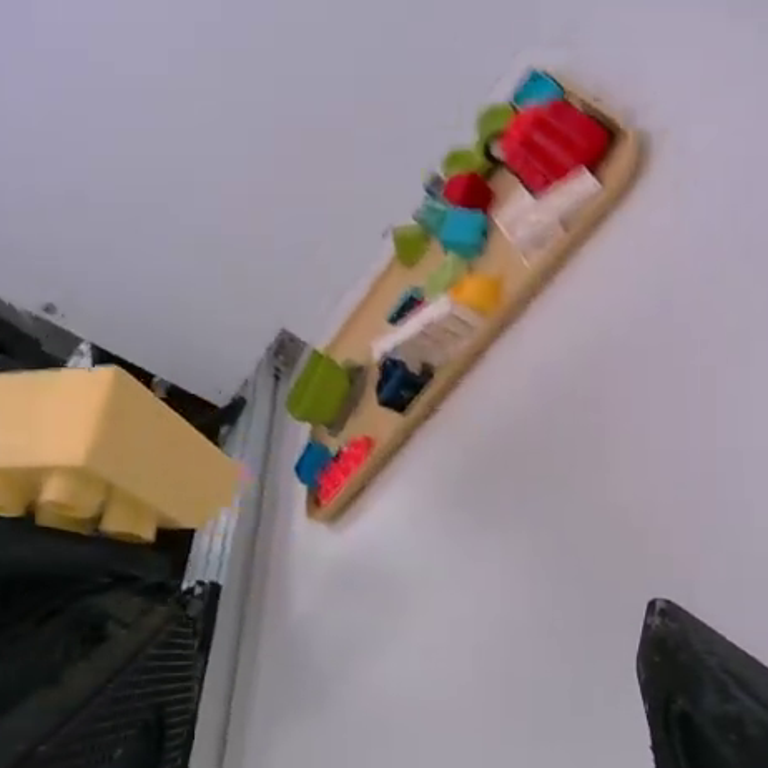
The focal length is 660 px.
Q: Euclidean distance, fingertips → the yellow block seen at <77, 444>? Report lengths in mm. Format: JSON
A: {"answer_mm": 64}
